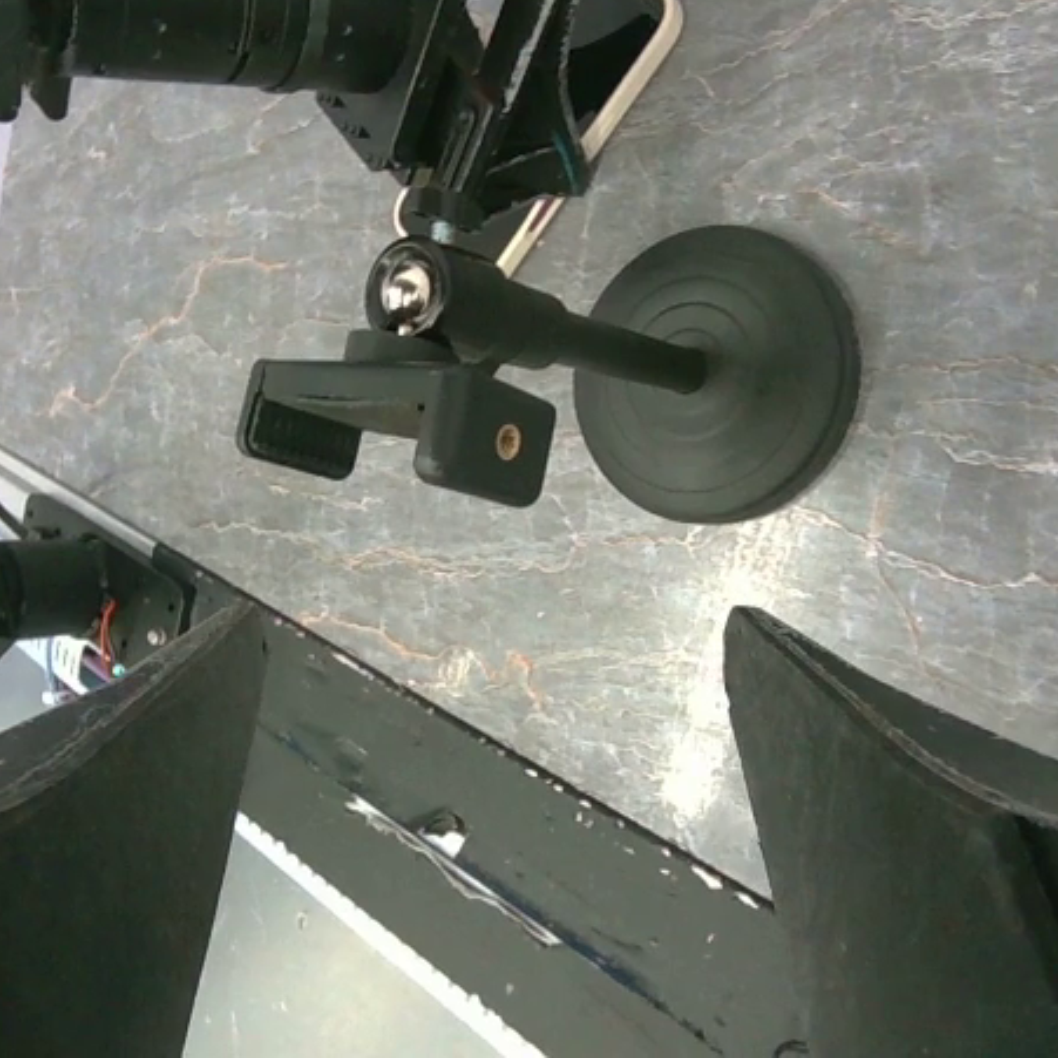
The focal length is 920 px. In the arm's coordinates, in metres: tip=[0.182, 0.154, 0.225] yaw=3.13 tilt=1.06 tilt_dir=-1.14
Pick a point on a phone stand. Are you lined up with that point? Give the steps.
Phone stand: pixel (723, 378)
Going straight down, the gripper lands at: (868, 577)
Offset right in the image ≈ -0.044 m
Offset up in the image ≈ 0.072 m
Image right, in the arm's axes = (cos(yaw), sin(yaw)) = (cos(3.13), sin(3.13)) = (-1.000, 0.012)
Image up, in the arm's axes = (-sin(yaw), cos(yaw)) = (-0.012, -1.000)
Move = offset right * image right + offset up * image up = -0.044 * (-1.000, 0.012) + 0.072 * (-0.012, -1.000) = (0.043, -0.073) m
Target = tip + move = (0.182, 0.154) + (0.043, -0.073) = (0.225, 0.081) m
Distance to move = sqrt(0.043^2 + (-0.073)^2) = 0.085 m
Lined up (within 0.02 m)? 0.085 >= 0.02, so no
